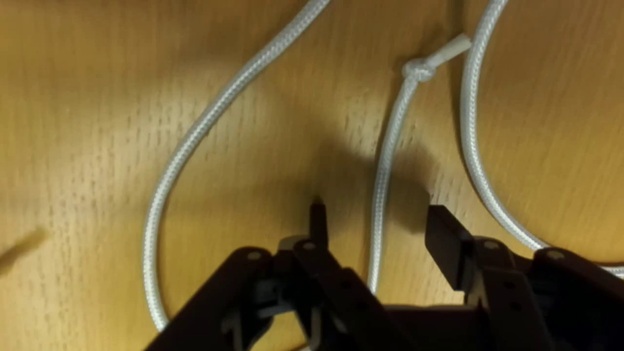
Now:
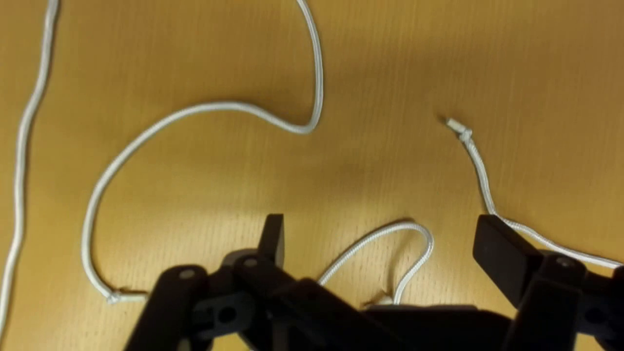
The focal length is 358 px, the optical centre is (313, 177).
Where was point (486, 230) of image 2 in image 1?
on the gripper
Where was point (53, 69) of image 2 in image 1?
out of view
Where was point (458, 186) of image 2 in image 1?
out of view
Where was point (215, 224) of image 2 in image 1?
out of view
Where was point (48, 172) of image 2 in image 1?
out of view
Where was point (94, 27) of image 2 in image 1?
out of view
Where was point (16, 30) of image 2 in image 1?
out of view
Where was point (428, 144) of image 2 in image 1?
out of view
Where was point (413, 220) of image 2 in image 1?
out of view
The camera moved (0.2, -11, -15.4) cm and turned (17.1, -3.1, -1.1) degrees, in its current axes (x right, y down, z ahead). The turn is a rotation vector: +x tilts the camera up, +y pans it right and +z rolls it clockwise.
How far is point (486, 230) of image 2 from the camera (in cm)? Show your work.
In image 1: it moves with the camera, so can't triangulate
Depth ~ 15.1 cm
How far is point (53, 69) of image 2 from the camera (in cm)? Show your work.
In image 1: out of view, so can't triangulate
Depth ~ 29.8 cm
